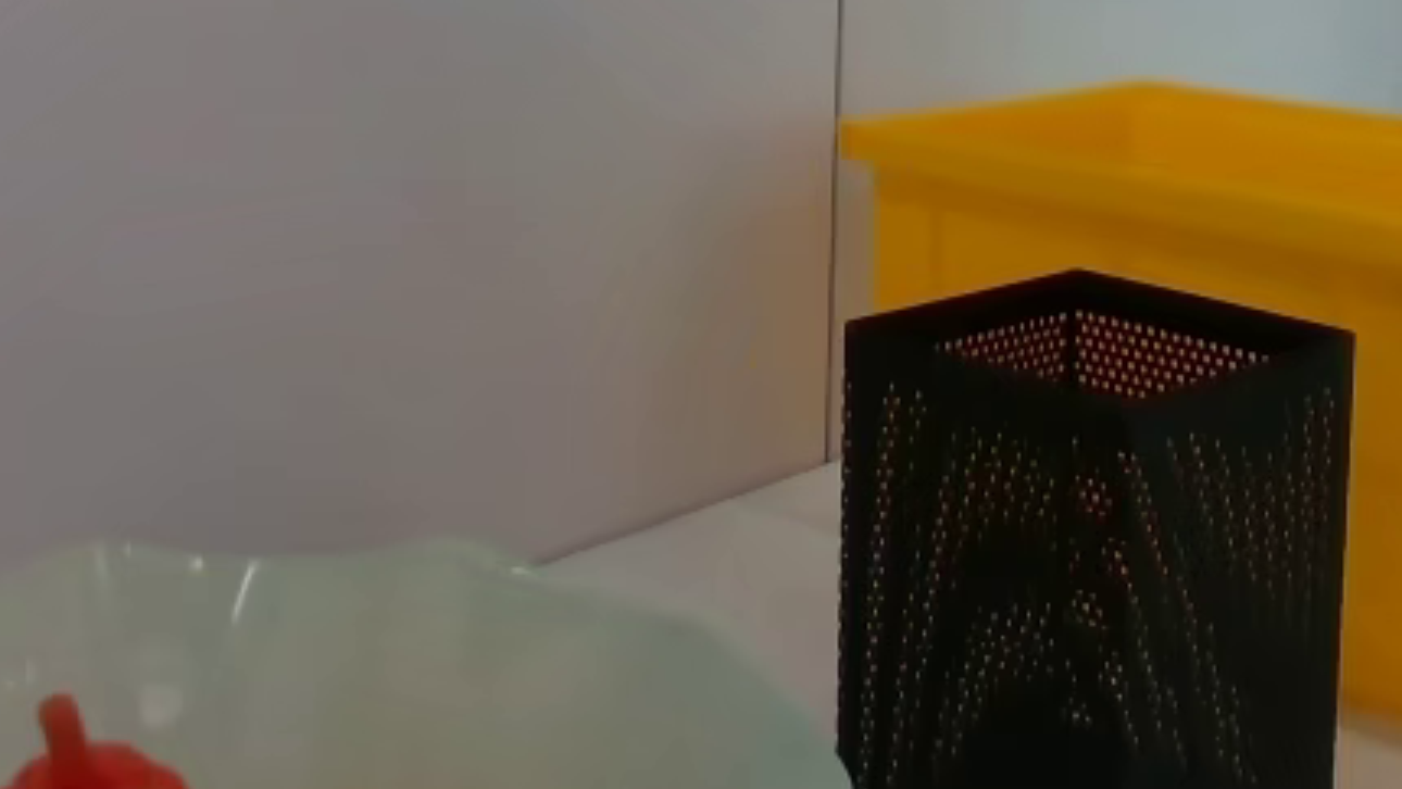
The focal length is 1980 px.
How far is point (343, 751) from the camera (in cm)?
38.1
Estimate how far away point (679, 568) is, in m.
0.53
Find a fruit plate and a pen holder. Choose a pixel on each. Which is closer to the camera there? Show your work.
Fruit plate: at (415, 696), depth: about 38.2 cm
Pen holder: at (1090, 581), depth: about 33.9 cm
Compare the depths: 33.9 < 38.2
Closer: pen holder
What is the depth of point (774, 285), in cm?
59.2
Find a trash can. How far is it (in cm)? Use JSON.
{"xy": [1390, 337], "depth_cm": 43.8}
